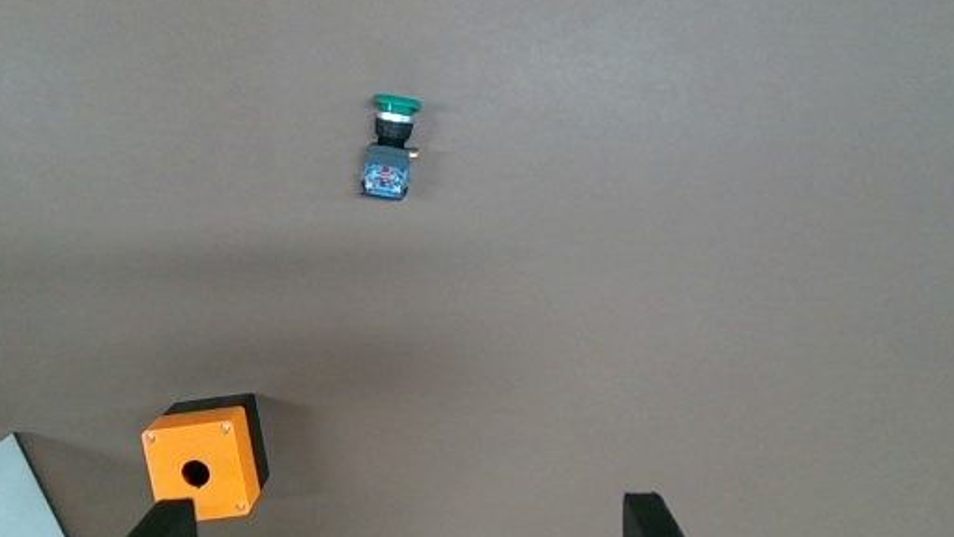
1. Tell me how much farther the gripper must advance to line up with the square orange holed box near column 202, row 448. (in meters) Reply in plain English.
In the gripper's forward direction, the gap from the tips to the square orange holed box near column 202, row 448 measures 0.376 meters.
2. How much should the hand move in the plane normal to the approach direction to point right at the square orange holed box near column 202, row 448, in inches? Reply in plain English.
The in-plane displacement from the gripper axis to the square orange holed box near column 202, row 448 amounts to 7.1 inches to the left and 5.5 inches down.
